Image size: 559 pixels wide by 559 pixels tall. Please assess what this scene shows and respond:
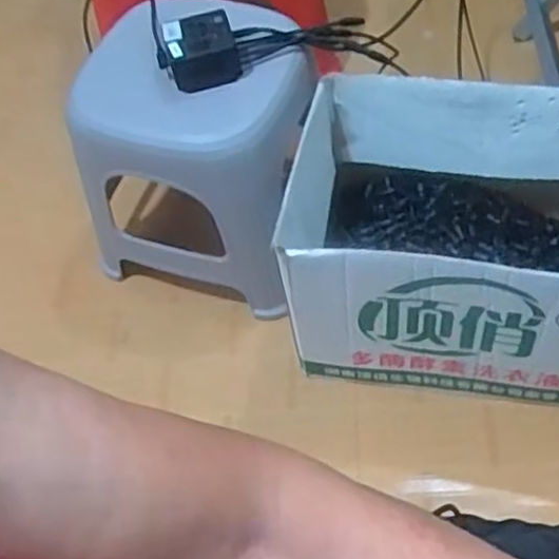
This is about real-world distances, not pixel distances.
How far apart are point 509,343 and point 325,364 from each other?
0.794 ft

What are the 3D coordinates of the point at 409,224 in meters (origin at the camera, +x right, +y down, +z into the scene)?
(0.173, -0.073, 0.966)

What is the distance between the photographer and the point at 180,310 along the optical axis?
109.4cm

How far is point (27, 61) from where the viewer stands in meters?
1.503

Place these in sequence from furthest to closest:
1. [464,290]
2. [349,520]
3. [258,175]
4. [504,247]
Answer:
1. [504,247]
2. [258,175]
3. [464,290]
4. [349,520]

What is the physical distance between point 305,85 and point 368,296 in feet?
0.896

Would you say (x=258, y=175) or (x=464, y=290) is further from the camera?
(x=258, y=175)

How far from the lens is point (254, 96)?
871 mm

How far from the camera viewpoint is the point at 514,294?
739 millimetres

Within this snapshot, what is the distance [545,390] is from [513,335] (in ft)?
0.434

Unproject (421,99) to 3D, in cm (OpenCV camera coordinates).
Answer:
(17.3, -21.9, 88.7)

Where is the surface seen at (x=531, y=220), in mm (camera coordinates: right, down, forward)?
(349, -81, 1001)

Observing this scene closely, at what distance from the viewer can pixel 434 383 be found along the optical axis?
92.9 cm

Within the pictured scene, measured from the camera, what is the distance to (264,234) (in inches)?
36.86

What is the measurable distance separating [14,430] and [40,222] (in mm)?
1227

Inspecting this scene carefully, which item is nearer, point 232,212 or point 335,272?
point 335,272

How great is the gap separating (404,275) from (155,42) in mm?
424

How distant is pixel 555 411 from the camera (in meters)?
0.918

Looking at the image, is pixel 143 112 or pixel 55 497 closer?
pixel 55 497

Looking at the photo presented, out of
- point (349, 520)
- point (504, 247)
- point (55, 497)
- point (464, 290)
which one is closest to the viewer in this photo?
point (55, 497)

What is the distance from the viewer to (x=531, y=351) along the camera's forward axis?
81.6cm

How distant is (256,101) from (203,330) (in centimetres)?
36.9

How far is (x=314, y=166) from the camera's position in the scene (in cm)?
89.4
